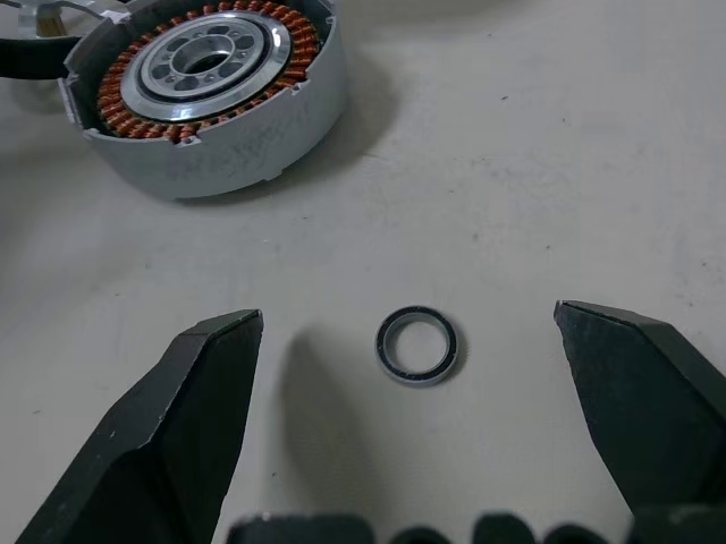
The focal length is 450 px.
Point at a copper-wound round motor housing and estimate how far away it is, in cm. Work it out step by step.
Pixel: (200, 96)
Opposite edges: (65, 99), (345, 99)
Span in the image = 345 − 65 = 280 px
Physical span ≈ 9.3 cm
Distance from the camera = focal length × physical span / span in the image = 450 × 9.3 / 280 = 14.9 cm
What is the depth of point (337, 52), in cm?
14.6
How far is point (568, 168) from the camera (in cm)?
13.9
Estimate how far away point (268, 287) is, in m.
0.129
